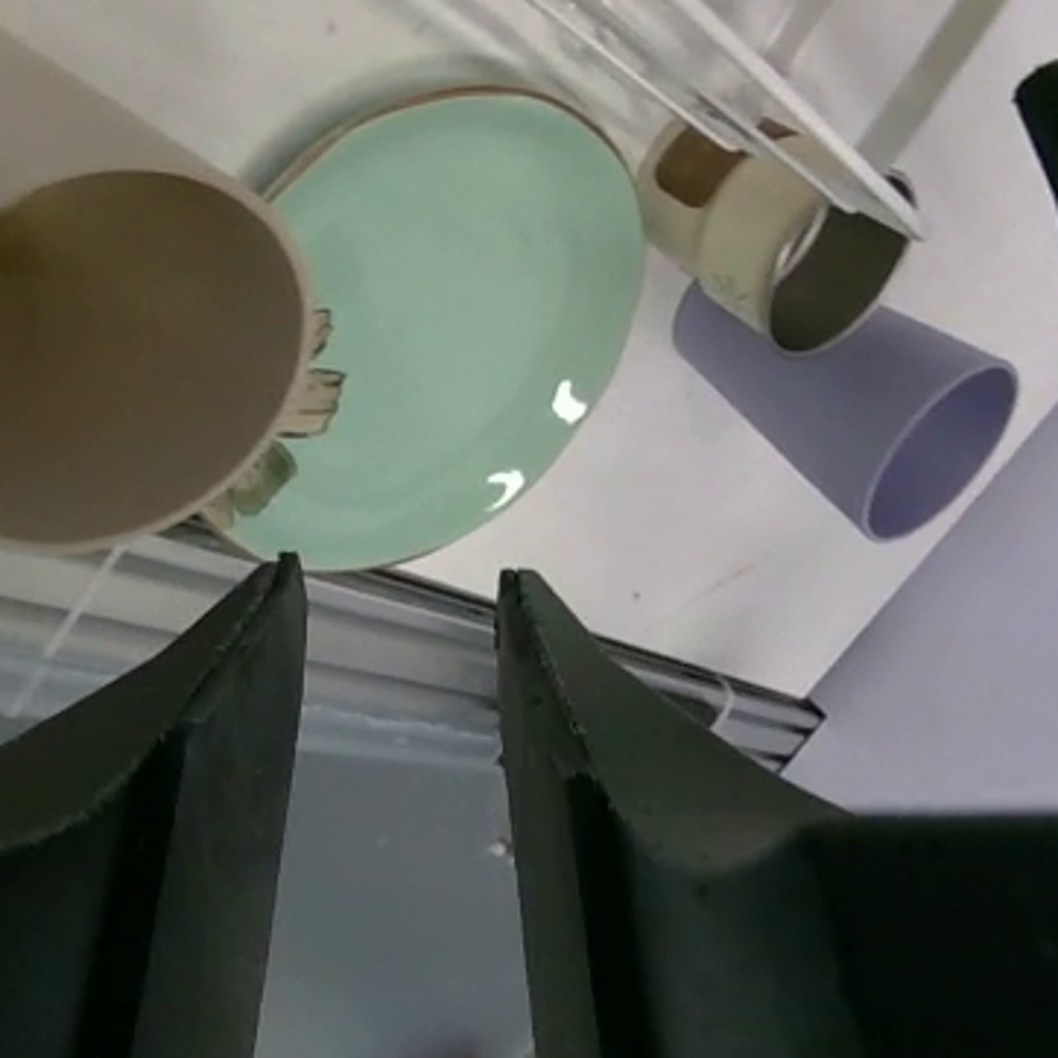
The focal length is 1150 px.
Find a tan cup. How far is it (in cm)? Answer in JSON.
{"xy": [775, 220], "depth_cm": 40.2}
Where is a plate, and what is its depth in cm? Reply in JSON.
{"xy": [463, 223], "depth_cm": 40.5}
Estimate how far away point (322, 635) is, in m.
0.509
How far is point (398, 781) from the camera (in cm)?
61.4
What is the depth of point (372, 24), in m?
0.354
